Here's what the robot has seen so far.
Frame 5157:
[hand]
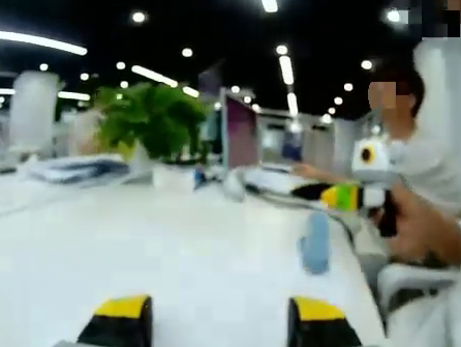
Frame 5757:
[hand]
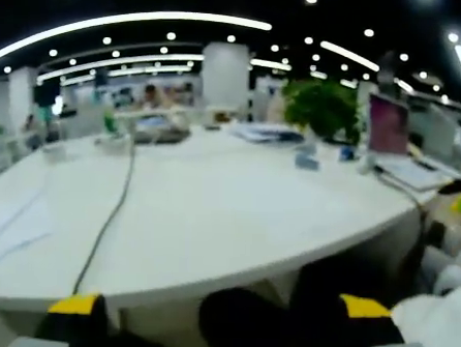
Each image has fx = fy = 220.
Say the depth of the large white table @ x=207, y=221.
32.7 centimeters.

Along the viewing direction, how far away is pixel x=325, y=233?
30.1 centimeters.

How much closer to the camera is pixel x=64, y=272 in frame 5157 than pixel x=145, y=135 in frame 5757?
73.9 centimeters.

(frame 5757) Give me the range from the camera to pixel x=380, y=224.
32.7 centimeters.

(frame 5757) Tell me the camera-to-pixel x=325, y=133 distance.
71.2 centimeters.

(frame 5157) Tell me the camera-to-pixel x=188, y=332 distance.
11.1 centimeters.

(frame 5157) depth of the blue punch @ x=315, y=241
19.0 centimeters.

